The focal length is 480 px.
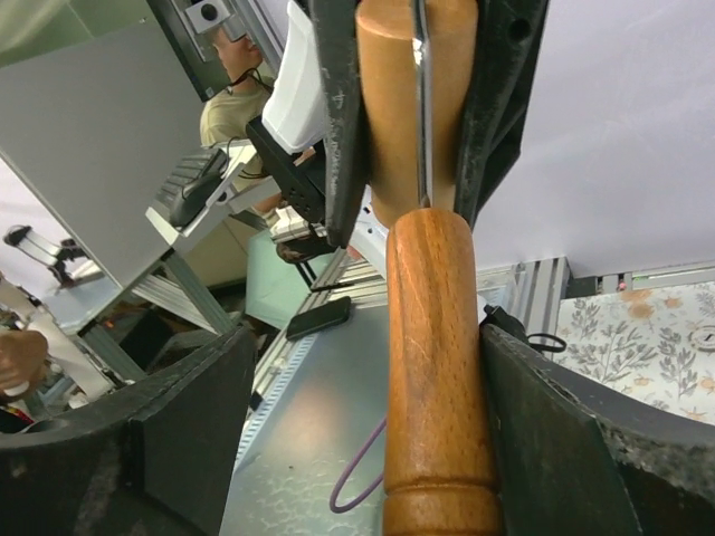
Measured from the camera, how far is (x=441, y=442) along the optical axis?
0.110m

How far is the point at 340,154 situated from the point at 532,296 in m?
0.637

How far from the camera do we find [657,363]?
21.56 inches

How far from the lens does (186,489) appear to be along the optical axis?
9.2 centimetres

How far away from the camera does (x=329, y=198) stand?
18.8cm

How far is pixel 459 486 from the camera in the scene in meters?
0.105

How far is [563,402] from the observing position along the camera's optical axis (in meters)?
0.083

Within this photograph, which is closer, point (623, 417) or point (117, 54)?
point (623, 417)

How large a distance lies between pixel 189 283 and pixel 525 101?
7.766 feet

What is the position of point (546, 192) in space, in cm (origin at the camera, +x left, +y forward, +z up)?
(-29.0, 73.3, 11.5)

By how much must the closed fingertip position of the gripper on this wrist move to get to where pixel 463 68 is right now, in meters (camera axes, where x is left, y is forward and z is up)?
(-0.034, 0.015, 0.088)

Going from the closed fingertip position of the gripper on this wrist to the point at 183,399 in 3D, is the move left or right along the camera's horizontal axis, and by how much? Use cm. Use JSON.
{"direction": "left", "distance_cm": 3.5}

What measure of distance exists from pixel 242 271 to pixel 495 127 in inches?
127.27

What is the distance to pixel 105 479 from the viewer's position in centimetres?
6.5

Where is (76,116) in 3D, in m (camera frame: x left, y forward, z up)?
(1.197, 2.070, 0.644)

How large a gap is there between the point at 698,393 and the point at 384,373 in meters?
0.420

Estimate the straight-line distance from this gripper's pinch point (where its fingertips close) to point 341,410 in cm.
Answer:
63.1

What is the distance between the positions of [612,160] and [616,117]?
61mm

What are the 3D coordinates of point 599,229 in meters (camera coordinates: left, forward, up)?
(-0.373, 0.736, 0.059)

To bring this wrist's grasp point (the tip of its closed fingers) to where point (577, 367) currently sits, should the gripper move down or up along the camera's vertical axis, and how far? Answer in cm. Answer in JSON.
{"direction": "down", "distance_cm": 10.6}

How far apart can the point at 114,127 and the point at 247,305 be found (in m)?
1.069

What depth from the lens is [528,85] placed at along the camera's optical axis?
190 mm

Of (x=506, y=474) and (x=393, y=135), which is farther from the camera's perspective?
(x=393, y=135)

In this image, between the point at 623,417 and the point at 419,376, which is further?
the point at 419,376

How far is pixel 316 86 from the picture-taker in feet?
1.347

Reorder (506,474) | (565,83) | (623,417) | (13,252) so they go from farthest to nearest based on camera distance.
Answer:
(13,252) > (565,83) > (506,474) > (623,417)

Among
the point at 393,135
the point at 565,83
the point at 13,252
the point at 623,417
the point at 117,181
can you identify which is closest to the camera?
the point at 623,417
